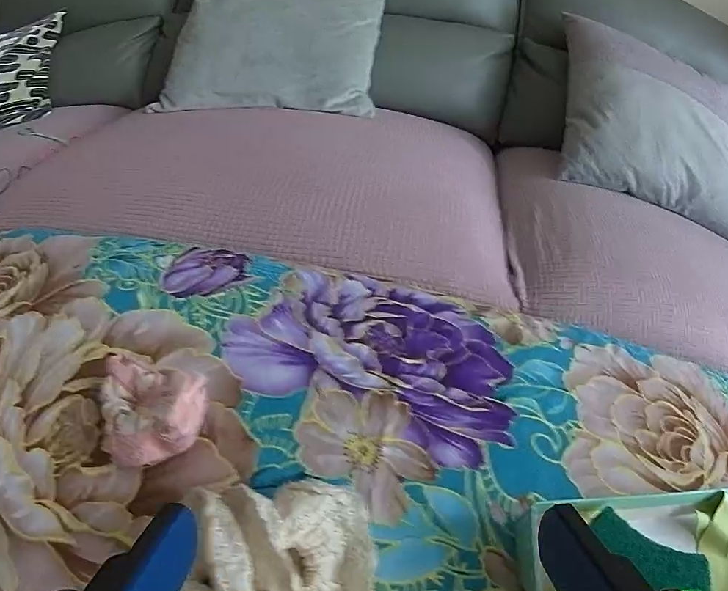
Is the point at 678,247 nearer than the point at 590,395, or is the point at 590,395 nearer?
the point at 590,395

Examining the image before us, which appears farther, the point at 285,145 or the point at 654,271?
the point at 285,145

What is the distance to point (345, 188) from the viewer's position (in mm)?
509

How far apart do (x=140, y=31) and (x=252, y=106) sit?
516mm

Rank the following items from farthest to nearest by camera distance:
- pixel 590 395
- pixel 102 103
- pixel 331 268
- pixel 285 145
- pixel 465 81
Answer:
pixel 102 103 > pixel 465 81 > pixel 285 145 > pixel 331 268 > pixel 590 395

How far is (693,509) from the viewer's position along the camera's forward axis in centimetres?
21.4

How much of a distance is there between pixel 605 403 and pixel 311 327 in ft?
0.756

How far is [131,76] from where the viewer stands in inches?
35.35

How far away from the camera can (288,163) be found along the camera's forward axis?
0.549 metres

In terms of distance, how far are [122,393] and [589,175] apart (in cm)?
69.7

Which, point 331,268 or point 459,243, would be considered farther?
point 459,243

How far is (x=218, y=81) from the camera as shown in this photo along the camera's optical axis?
2.314 ft

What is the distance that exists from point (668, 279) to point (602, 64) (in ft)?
1.450

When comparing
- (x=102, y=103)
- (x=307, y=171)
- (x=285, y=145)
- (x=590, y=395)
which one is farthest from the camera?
(x=102, y=103)

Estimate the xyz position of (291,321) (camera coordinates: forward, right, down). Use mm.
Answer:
(331, -53, 19)

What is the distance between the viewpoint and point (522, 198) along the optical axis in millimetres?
631

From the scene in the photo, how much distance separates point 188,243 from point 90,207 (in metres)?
0.174

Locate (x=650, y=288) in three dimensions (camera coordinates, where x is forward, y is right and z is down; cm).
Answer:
(45.0, 33.1, -2.3)

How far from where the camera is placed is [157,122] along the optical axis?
2.209 ft

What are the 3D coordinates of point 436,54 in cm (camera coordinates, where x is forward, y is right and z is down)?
(79.7, 13.8, -48.5)

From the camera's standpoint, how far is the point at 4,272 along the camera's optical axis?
34.8 cm

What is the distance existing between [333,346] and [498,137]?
2.391 ft

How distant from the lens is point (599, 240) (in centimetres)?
51.4
